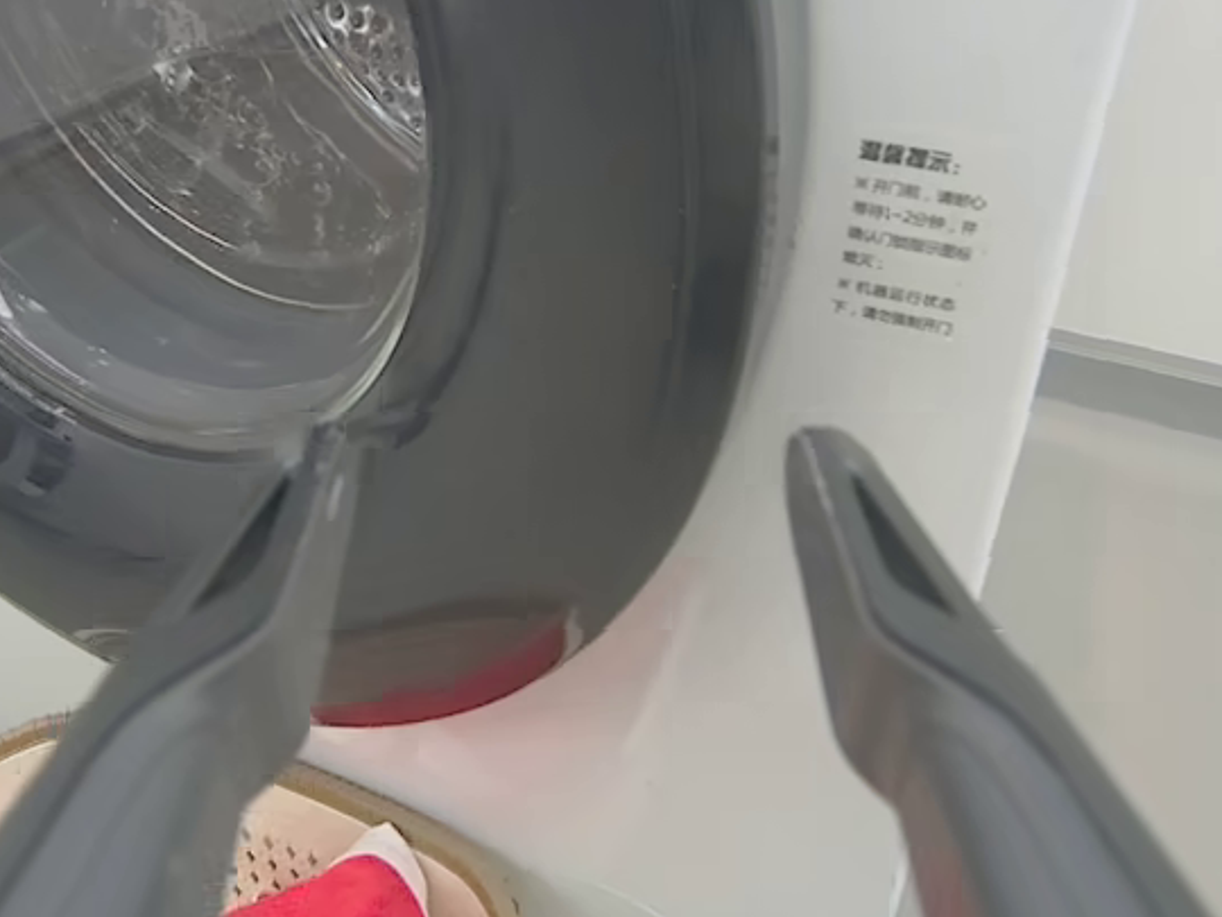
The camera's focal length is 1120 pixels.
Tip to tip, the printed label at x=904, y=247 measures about 1.7 in.
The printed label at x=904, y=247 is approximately 1.2 in in width.
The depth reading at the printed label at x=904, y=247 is 9.8 in.
